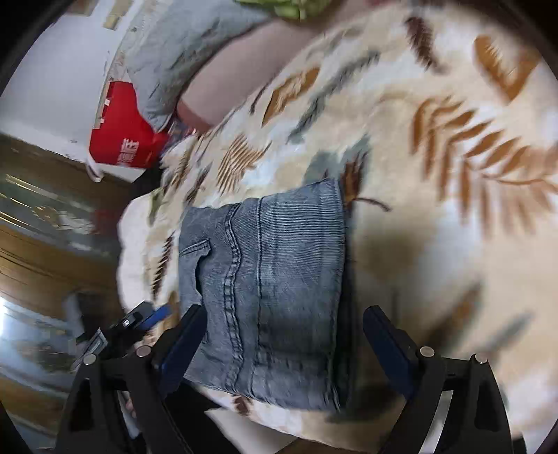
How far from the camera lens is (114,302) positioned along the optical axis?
1024mm

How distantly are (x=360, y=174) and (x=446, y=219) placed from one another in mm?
90

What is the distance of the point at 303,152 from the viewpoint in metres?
0.239

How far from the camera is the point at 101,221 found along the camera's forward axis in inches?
40.56

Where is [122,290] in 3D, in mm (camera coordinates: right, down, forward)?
(-618, 171, 650)

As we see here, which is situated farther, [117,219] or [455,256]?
[117,219]

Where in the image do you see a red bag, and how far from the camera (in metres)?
[122, 136], 0.562 metres

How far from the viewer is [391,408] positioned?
10.9 centimetres

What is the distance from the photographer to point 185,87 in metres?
0.508

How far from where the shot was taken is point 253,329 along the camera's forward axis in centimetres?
17.6

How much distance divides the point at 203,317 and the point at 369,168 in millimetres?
177

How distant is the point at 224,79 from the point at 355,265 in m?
0.633

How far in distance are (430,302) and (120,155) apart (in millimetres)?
993

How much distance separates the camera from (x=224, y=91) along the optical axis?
0.509m

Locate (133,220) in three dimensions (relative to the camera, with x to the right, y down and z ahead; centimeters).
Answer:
(-58.8, -9.8, 69.2)

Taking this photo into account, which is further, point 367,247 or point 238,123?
point 238,123

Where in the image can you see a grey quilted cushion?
(181,45)

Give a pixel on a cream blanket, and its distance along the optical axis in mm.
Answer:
[436,244], 121 mm

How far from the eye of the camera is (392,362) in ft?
0.237

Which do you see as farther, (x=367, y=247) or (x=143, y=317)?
(x=143, y=317)

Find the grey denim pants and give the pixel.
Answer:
(272, 286)
